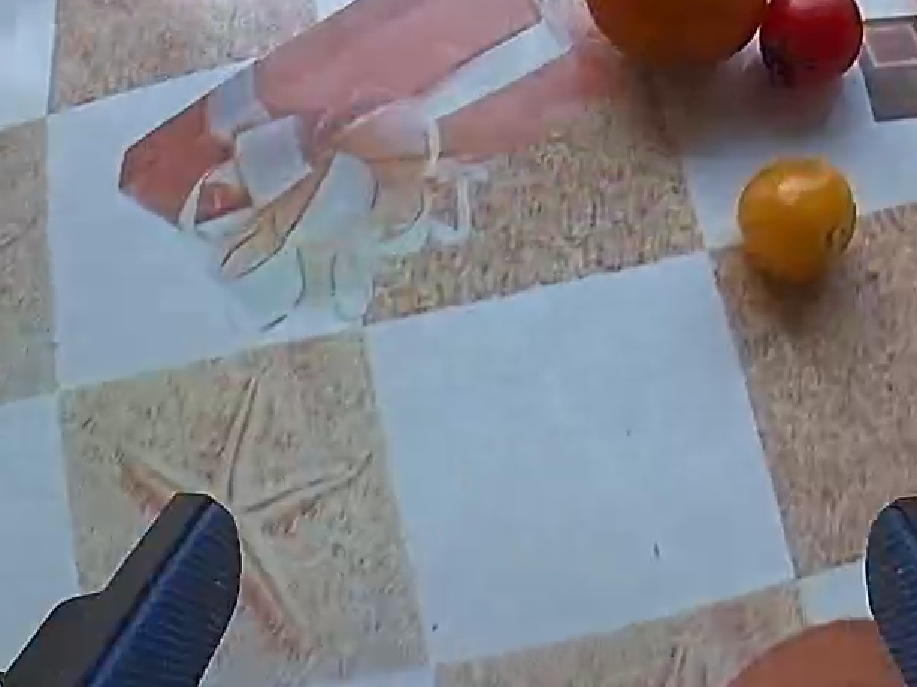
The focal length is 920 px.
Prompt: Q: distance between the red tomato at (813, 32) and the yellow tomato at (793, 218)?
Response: 40 millimetres

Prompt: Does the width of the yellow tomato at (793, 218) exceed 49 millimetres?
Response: no

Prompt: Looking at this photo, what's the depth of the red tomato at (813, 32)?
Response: 170 millimetres

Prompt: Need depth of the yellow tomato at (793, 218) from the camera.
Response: 157 millimetres

